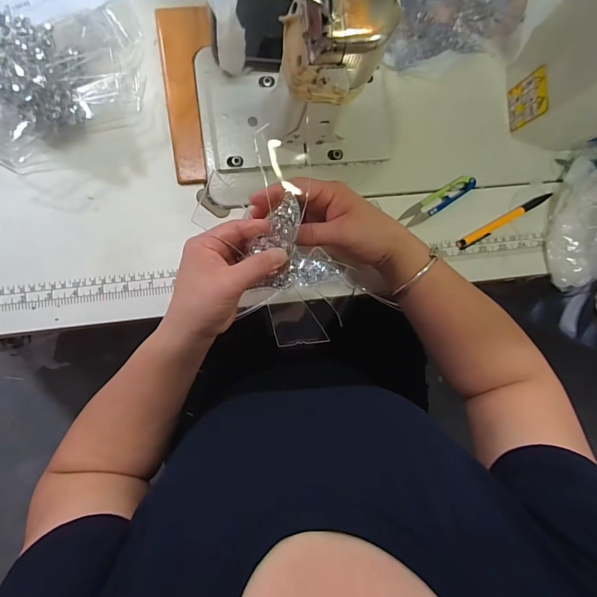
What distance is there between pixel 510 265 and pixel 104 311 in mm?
469

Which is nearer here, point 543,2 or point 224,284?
point 224,284

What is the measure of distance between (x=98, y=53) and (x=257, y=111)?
0.621 feet

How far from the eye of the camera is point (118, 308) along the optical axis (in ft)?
1.295

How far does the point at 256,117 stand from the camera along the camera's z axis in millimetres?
409

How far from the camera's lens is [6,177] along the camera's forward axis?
39.3 cm

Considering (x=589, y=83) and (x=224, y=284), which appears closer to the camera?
(x=224, y=284)

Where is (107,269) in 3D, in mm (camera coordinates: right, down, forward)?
(-204, -31, 395)

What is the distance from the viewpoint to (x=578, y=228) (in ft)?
1.410

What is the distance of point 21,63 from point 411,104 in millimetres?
399

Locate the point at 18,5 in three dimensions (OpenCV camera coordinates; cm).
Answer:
(-31.6, -33.1, 41.6)

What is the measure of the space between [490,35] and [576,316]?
387 mm

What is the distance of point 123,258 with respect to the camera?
1.304 ft

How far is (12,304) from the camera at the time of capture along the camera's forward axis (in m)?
0.381

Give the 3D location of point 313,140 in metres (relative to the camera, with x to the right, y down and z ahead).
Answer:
(0.017, -0.177, 0.412)

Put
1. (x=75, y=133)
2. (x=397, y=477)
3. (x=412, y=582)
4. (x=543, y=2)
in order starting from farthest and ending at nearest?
(x=75, y=133) > (x=543, y=2) > (x=397, y=477) > (x=412, y=582)

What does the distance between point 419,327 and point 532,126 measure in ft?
0.881

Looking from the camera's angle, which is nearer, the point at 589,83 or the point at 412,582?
the point at 412,582

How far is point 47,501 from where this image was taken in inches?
11.94

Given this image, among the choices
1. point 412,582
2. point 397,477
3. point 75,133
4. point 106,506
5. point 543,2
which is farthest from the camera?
point 75,133

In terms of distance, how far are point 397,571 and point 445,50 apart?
50.5cm

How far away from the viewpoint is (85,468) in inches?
12.74

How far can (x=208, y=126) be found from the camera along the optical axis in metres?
0.411
